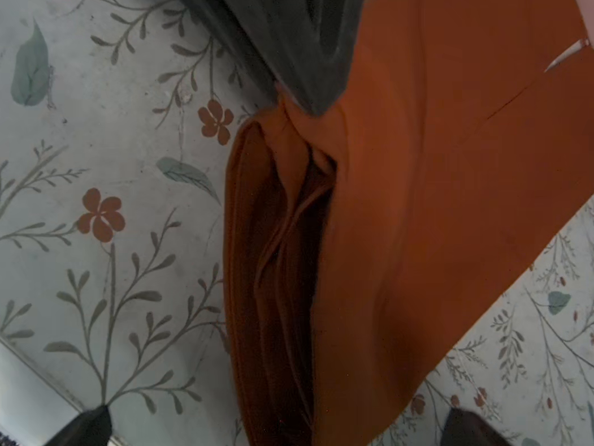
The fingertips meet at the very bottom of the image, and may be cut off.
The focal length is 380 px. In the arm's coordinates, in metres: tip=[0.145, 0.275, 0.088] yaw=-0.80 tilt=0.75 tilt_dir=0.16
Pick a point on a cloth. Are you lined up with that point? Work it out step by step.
Cloth: at (463, 191)
Spot straight below the gripper: (198, 362)
Gap right in the image ≈ 0.174 m
Gap up in the image ≈ 0.087 m
Image right, in the arm's axes = (cos(yaw), sin(yaw)) = (cos(-0.80), sin(-0.80)) = (0.697, -0.717)
Image up, in the arm's axes = (-sin(yaw), cos(yaw)) = (0.717, 0.697)
Move = gap right × image right + gap up × image up = 0.174 × (0.697, -0.717) + 0.087 × (0.717, 0.697) = (0.184, -0.064) m
Target = tip + move = (0.145, 0.275) + (0.184, -0.064) = (0.329, 0.211) m
Distance to move = √(0.184² + (-0.064)²) = 0.195 m
Lined up (within 0.02 m)? 0.195 ≥ 0.02, so no
